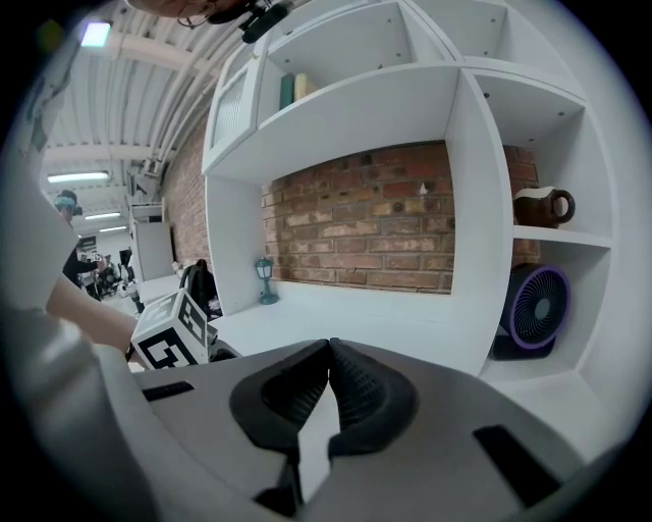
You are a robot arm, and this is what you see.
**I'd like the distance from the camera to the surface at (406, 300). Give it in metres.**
0.417 metres.

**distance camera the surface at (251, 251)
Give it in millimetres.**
611 millimetres.

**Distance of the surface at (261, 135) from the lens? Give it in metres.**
0.294 metres.

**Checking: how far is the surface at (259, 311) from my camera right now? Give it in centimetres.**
55.8 centimetres.

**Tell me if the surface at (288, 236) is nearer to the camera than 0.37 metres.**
No.

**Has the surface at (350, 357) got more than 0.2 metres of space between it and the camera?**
No.

